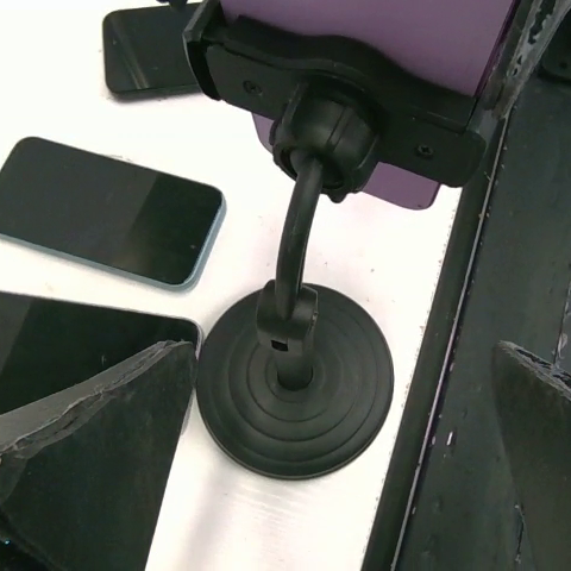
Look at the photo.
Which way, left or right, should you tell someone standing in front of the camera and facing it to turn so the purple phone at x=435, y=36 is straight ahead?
Left
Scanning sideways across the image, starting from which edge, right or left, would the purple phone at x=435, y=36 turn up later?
Left
